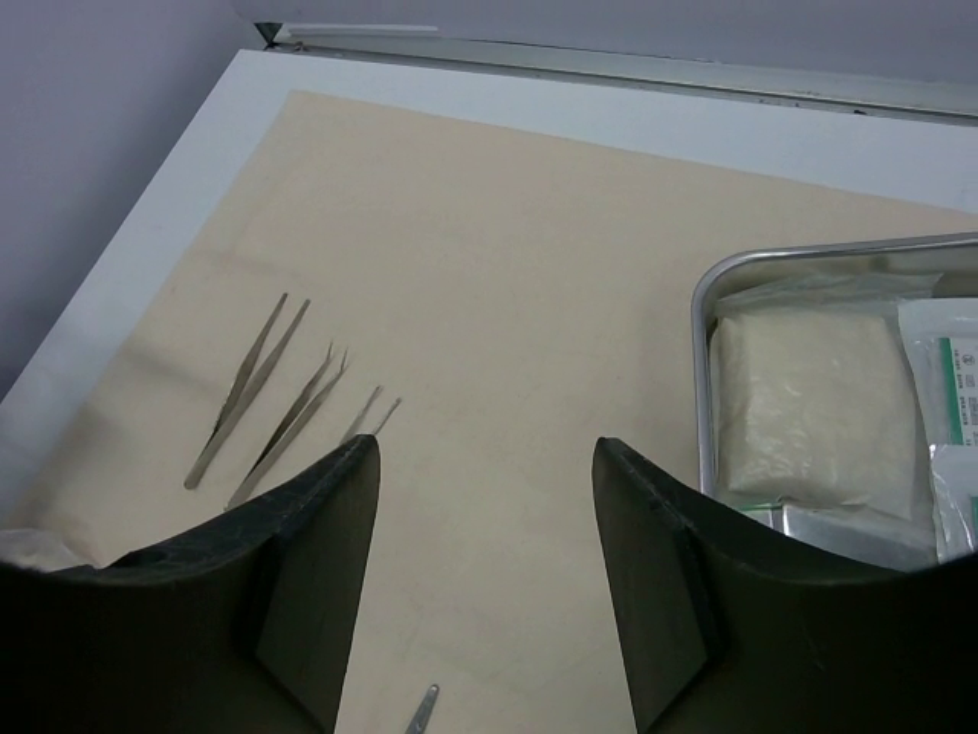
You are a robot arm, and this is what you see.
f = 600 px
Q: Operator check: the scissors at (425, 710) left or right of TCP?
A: left
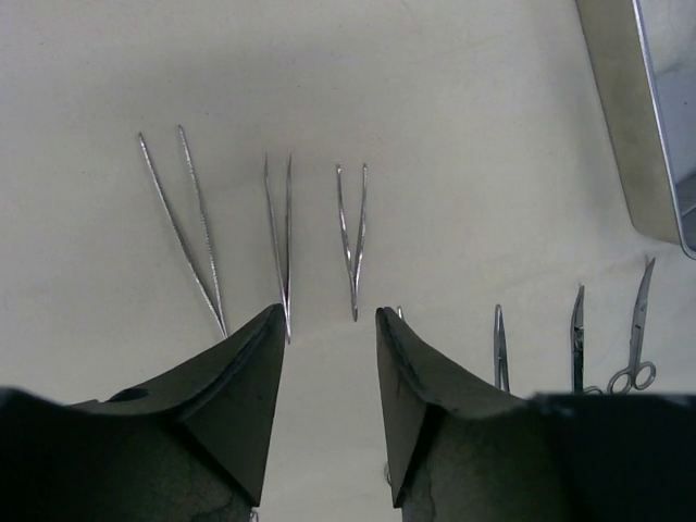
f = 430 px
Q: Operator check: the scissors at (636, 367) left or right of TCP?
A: right
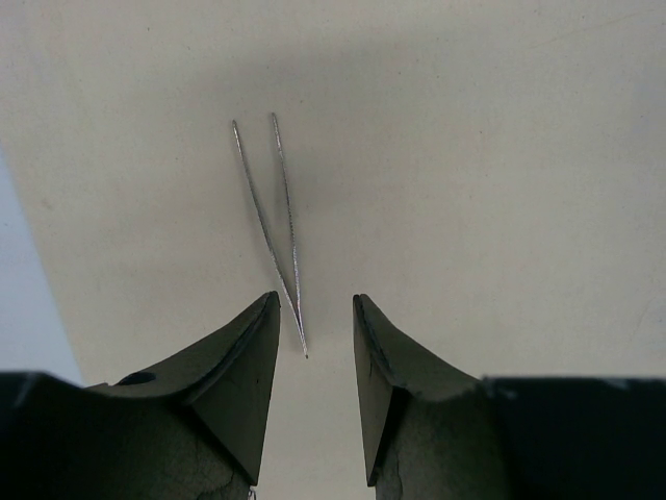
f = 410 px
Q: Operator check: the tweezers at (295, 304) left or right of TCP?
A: left
